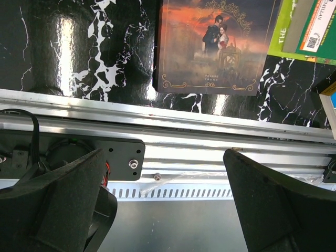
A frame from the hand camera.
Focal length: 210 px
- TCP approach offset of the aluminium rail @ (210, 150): 11.5 cm
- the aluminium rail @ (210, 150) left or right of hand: right
